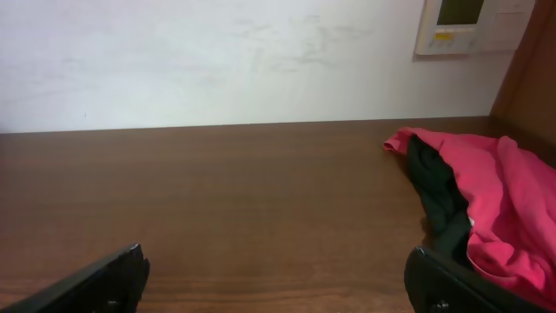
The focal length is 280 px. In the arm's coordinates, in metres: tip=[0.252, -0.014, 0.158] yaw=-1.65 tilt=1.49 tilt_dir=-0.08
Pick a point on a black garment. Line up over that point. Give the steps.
Black garment: pixel (431, 173)
Spot straight below the gripper: below the image
Gap right in the image: about 0.215 m
Gap up in the image: about 0.269 m
Image right, in the arm's axes = (cos(yaw), sin(yaw)) = (cos(-1.65), sin(-1.65)) = (-0.079, -0.997)
Image up, in the arm's axes = (-sin(yaw), cos(yaw)) = (0.997, -0.079)
Move = gap right * image right + gap up * image up = 0.215 * (-0.079, -0.997) + 0.269 * (0.997, -0.079) = (0.251, -0.236) m
New position = tip + move = (0.252, -0.014) + (0.251, -0.236) = (0.503, -0.250) m
Distance to move = sqrt(0.251^2 + (-0.236)^2) = 0.345 m
Lined up before the move (within 0.02 m)? 0.345 >= 0.02, so no
